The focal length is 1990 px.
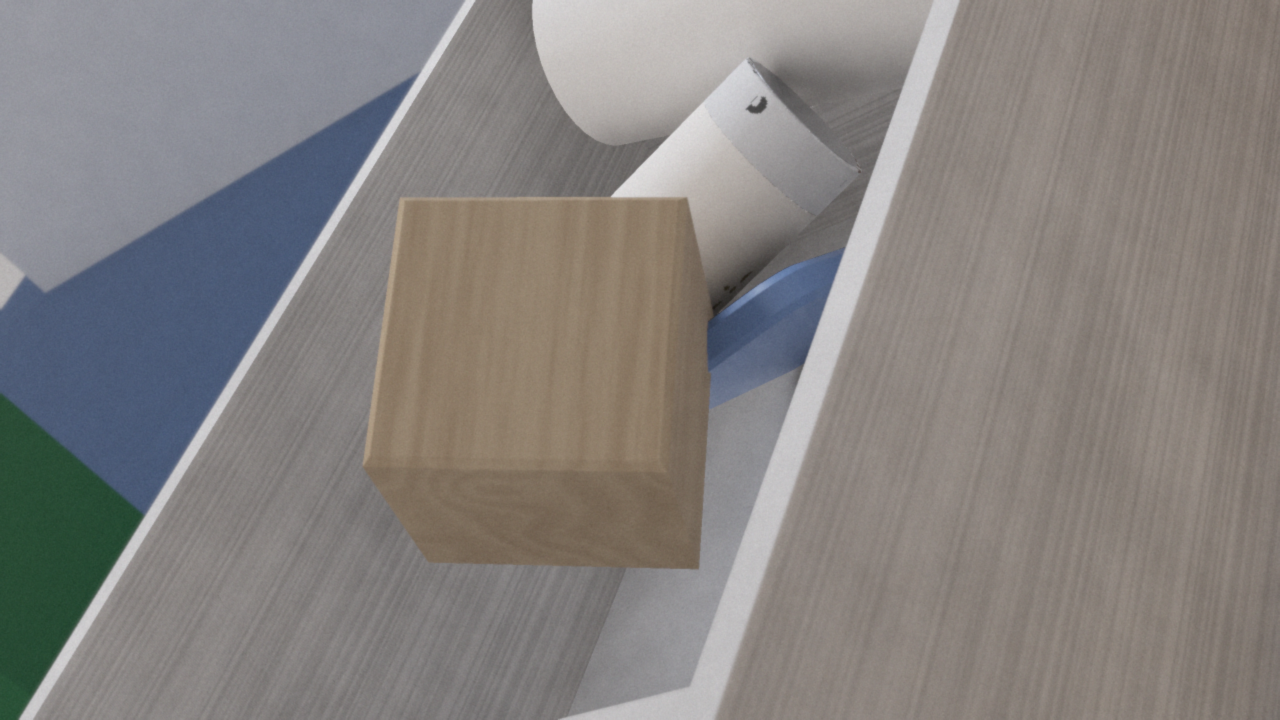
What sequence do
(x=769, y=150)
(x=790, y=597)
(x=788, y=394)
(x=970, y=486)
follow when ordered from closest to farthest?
(x=790, y=597) → (x=970, y=486) → (x=769, y=150) → (x=788, y=394)

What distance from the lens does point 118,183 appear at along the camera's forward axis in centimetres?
507.0

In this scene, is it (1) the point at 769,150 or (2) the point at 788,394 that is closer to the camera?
(1) the point at 769,150

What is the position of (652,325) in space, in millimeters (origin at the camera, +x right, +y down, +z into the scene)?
(2, -6, 342)

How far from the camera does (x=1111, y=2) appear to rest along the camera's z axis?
371mm

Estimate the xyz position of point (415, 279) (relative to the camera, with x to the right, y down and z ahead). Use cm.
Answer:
(-4.0, -1.4, 35.2)

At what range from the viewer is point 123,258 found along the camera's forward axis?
5.15m

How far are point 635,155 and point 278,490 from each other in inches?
6.87

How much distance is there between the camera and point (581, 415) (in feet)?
1.10

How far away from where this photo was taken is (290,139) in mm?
4757

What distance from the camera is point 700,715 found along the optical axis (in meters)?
0.24

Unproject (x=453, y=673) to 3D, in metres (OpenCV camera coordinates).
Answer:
(-0.044, 0.073, 0.464)

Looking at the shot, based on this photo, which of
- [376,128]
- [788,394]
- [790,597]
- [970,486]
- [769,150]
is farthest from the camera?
[376,128]

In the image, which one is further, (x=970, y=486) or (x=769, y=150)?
(x=769, y=150)

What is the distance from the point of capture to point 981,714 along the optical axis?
0.27 metres

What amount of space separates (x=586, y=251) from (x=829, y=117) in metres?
0.21

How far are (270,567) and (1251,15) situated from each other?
0.793 feet

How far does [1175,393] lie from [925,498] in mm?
85

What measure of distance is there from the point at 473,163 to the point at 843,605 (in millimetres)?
284

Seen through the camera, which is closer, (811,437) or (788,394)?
(811,437)

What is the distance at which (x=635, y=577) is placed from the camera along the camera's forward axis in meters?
0.51

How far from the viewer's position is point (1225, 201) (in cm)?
38.2

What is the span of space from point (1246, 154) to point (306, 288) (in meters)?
0.21
